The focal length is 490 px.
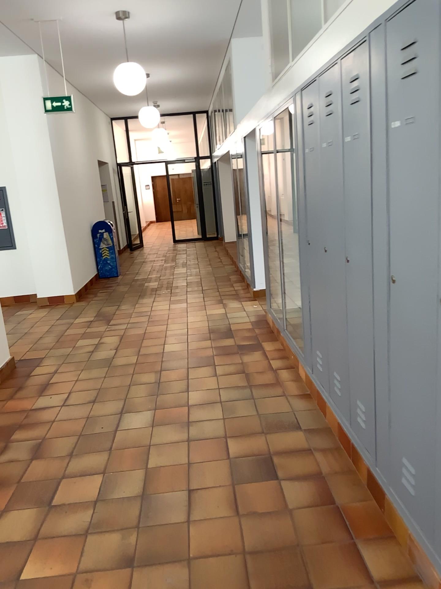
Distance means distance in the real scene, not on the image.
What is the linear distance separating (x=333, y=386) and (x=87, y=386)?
212 centimetres

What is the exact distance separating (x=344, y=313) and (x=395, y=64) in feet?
4.32

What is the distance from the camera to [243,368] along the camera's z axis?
4305 millimetres

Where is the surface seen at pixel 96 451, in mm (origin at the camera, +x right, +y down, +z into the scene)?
(-784, 1037, 3113)

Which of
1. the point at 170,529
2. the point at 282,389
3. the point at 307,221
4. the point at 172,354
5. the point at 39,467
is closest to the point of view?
the point at 170,529

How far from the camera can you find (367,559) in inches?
81.6

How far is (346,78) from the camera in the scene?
2.37 meters

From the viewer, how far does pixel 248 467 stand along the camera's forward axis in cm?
281

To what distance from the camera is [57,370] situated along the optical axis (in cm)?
455

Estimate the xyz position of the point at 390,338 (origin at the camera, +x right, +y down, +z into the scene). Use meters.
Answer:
(0.73, 0.21, 2.09)

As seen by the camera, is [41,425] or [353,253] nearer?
[353,253]

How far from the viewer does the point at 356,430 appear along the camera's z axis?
2699 mm

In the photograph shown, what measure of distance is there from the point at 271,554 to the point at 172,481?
2.53 ft

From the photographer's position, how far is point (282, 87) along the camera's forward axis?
3.47 m

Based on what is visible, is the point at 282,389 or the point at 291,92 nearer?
the point at 291,92

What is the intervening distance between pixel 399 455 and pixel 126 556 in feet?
4.27

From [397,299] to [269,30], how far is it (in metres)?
3.22

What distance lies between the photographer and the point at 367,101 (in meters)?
2.09

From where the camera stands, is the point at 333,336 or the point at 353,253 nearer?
the point at 353,253

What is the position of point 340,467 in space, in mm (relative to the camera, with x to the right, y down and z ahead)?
(677, 1005, 2746)

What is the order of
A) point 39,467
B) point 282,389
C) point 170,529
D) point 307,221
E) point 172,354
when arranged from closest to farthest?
point 170,529, point 39,467, point 307,221, point 282,389, point 172,354

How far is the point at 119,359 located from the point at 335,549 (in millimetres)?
3015

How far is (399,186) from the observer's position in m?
1.86
